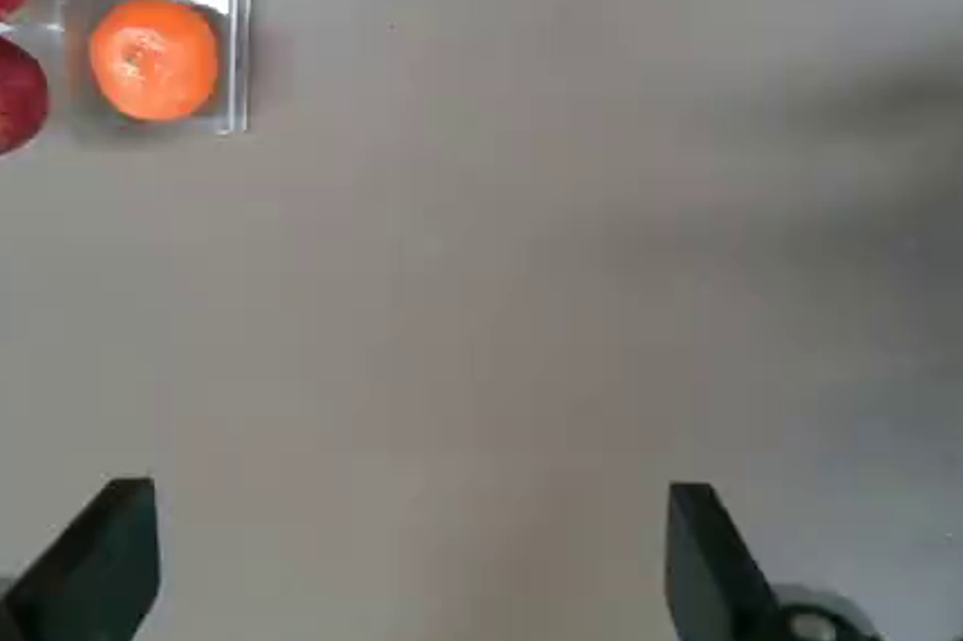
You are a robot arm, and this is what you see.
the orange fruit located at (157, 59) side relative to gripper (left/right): left
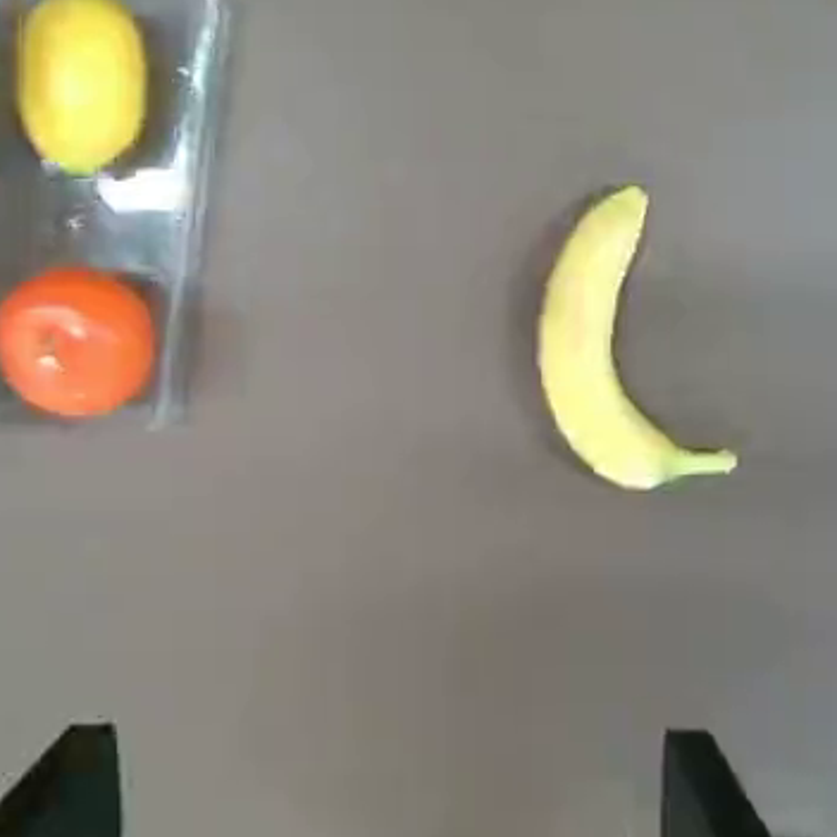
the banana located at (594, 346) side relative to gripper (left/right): right
